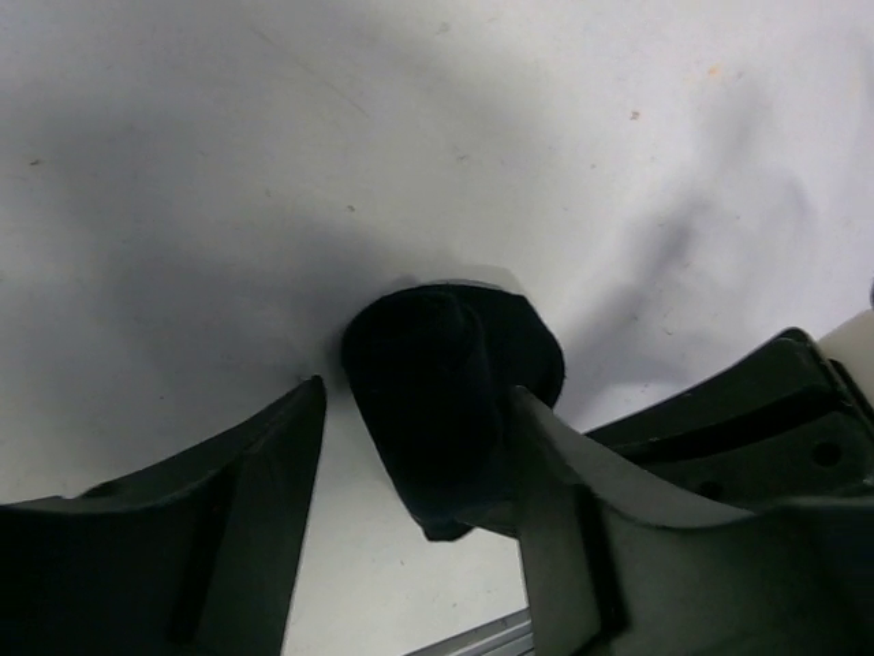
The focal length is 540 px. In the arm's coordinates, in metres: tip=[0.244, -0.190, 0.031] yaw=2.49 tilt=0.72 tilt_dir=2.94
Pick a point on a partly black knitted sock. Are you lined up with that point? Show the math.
Partly black knitted sock: at (434, 354)
Spot straight below the gripper: (400, 383)
Gap right in the picture ≈ 0.011 m
Gap up in the picture ≈ 0.007 m
Picture right, in the arm's axes = (cos(yaw), sin(yaw)) = (cos(2.49), sin(2.49)) = (-0.795, 0.606)
Picture up, in the arm's axes = (-sin(yaw), cos(yaw)) = (-0.606, -0.795)
Move = gap right × picture right + gap up × picture up = 0.011 × (-0.795, 0.606) + 0.007 × (-0.606, -0.795) = (-0.013, 0.001) m
Goal = tip + move = (0.244, -0.190) + (-0.013, 0.001) = (0.231, -0.189) m
Distance to move = √((-0.013)² + 0.001²) = 0.013 m
Lined up (within 0.02 m)? 0.013 < 0.02, so yes
